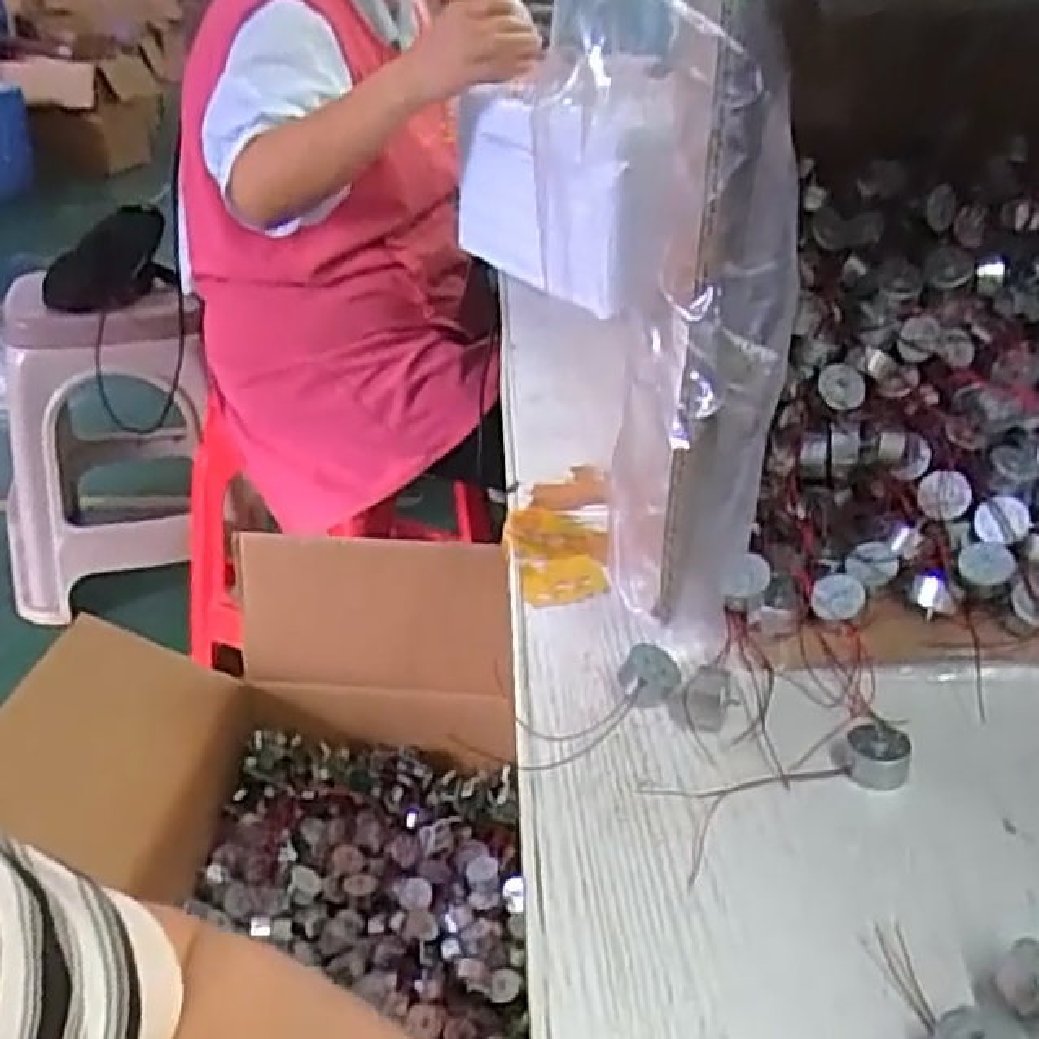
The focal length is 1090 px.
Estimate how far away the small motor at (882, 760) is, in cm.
40.7
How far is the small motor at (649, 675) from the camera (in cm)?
45.4
